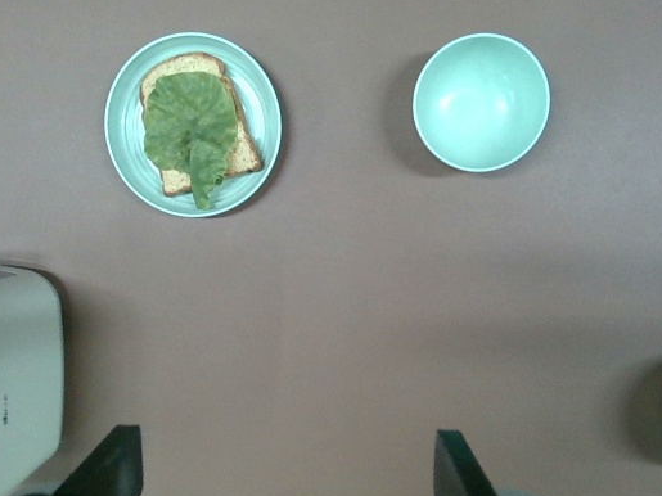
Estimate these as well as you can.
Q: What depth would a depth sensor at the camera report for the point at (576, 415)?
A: approximately 587 mm
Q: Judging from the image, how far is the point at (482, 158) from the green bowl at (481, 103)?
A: approximately 61 mm
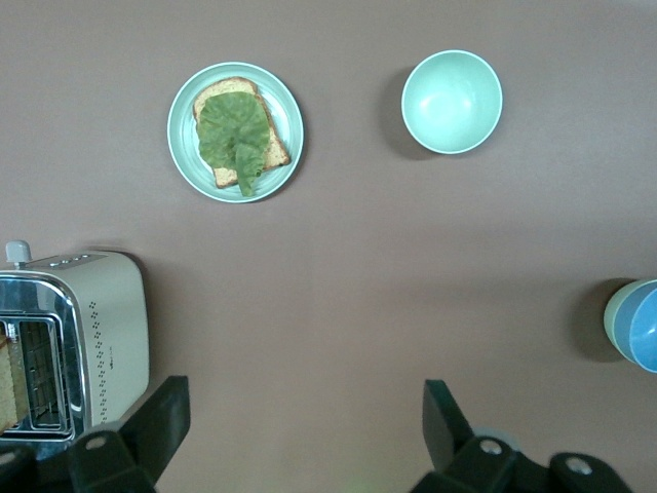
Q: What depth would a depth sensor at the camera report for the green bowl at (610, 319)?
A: approximately 583 mm
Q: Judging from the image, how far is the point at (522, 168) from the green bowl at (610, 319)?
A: approximately 258 mm
